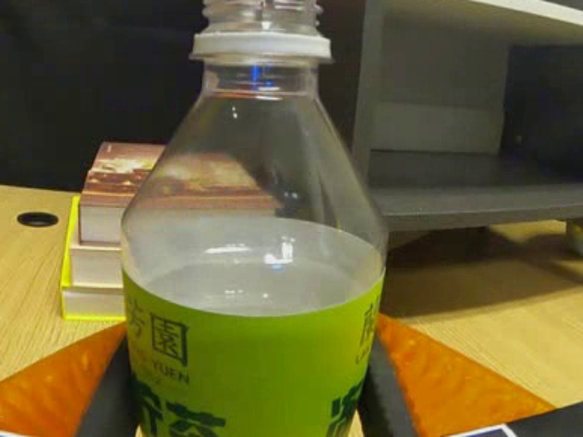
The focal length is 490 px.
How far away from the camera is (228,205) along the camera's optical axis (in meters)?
0.100

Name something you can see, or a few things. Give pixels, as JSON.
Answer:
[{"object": "dark cabinet", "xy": [490, 11]}, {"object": "clear bottle", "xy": [249, 371]}]

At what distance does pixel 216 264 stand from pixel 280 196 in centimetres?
2.1

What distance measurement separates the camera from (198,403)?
0.101 metres

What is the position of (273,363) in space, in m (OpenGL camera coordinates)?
(-0.003, -0.034, -0.096)

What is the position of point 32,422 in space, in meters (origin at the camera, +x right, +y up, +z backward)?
(-0.055, -0.057, -0.090)

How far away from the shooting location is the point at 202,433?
10.8 centimetres

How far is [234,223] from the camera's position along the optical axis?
0.324ft

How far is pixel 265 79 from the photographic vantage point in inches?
4.03

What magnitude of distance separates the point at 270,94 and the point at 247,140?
0.043 feet

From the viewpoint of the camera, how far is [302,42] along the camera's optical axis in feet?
0.335

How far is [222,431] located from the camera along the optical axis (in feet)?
0.348

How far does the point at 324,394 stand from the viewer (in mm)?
107
